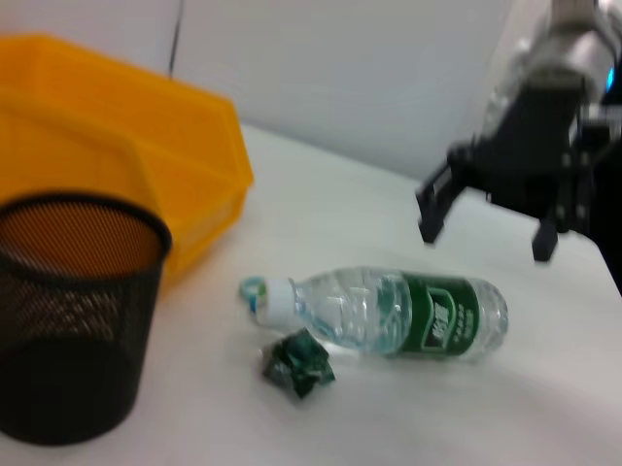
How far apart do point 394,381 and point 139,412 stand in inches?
6.73

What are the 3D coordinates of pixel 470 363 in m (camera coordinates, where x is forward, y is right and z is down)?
(0.447, 0.125, 0.096)

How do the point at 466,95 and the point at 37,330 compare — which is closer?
the point at 37,330

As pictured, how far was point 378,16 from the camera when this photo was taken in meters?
0.748

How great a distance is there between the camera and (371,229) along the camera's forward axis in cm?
61.4

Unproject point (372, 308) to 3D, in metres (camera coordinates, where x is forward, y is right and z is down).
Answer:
(0.393, 0.046, 0.049)

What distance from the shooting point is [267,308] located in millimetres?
385

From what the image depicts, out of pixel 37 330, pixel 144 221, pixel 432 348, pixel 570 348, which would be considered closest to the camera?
pixel 37 330

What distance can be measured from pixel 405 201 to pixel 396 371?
1.078 ft

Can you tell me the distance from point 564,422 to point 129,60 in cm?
59.4

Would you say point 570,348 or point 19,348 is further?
point 570,348

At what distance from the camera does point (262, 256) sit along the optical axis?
0.508 meters

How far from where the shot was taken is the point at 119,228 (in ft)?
1.048

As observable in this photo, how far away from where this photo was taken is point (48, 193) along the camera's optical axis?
0.988ft

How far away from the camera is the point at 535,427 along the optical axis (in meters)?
0.402

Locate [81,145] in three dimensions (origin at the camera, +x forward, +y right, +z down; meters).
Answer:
(0.371, -0.138, -0.056)

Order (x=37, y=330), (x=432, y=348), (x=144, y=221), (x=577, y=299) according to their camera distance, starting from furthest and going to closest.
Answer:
(x=577, y=299) > (x=432, y=348) > (x=144, y=221) > (x=37, y=330)

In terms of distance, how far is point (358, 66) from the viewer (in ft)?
2.561

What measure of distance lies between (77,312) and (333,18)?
1.973 ft

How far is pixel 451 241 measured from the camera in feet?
2.094

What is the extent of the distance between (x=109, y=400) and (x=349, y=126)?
1.942 feet

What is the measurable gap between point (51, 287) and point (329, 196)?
17.31 inches
